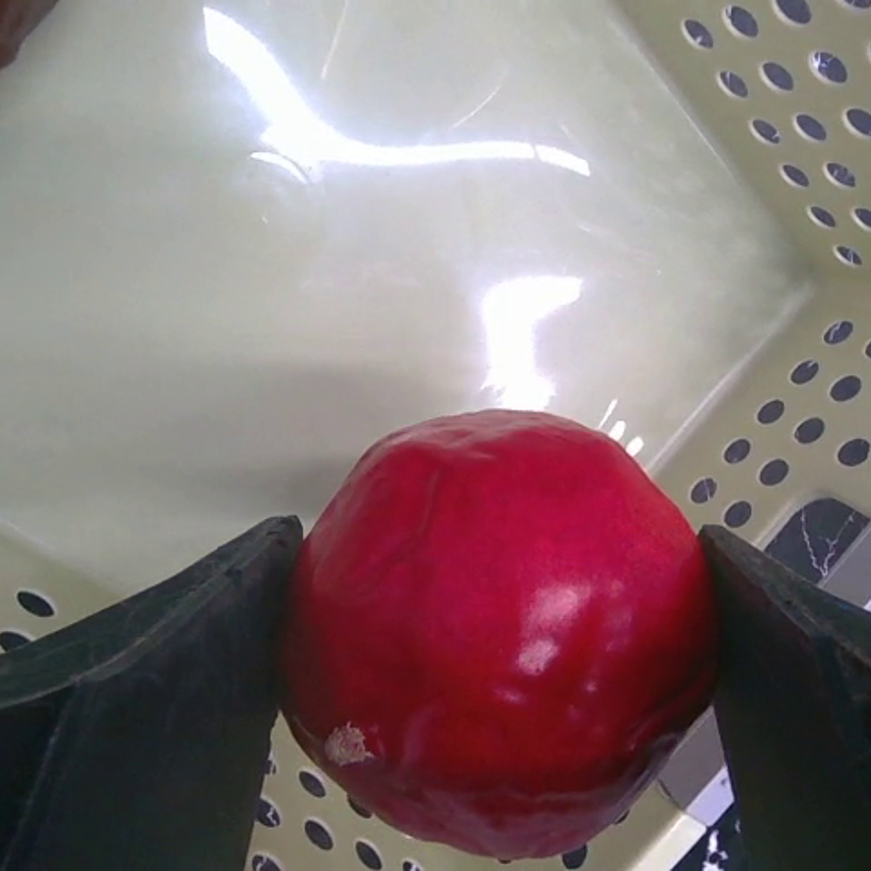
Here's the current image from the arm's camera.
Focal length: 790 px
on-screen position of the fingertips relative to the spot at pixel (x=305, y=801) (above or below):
above
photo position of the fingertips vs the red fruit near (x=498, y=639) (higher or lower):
higher
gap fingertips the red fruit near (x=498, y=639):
4.8 centimetres
